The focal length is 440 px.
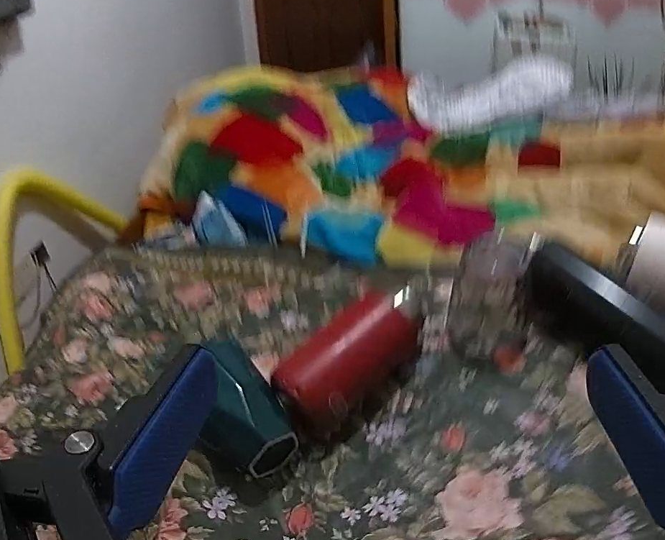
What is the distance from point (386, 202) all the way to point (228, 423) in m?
0.554

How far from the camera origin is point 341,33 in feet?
8.245

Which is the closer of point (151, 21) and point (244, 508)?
point (244, 508)

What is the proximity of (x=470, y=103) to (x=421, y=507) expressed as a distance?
36.68 inches

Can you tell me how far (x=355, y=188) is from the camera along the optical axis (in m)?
0.822

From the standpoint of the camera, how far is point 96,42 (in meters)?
1.321

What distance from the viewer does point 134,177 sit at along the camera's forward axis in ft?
5.529

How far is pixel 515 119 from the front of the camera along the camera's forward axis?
32.59 inches

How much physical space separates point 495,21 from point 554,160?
1491 millimetres

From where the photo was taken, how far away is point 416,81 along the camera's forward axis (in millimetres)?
1077

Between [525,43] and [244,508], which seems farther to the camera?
[525,43]

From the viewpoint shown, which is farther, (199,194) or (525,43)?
(525,43)

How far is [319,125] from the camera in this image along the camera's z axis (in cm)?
91.3

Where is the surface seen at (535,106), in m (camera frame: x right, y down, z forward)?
(0.428, -0.346, 0.823)

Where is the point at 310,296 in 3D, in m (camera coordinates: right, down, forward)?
(-0.023, 0.027, 0.450)

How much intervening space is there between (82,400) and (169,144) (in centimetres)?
61.1

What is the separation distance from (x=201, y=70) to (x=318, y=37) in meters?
0.848

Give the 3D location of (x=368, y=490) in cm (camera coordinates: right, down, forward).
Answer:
(2.0, 15.4, 28.2)

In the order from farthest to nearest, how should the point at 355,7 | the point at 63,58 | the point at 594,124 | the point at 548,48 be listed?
the point at 355,7 → the point at 548,48 → the point at 63,58 → the point at 594,124

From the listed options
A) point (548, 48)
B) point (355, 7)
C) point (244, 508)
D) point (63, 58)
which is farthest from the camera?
point (355, 7)

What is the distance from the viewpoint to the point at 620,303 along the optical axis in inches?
11.52

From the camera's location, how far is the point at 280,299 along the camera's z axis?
0.453 m

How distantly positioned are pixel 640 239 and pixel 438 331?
0.199 meters
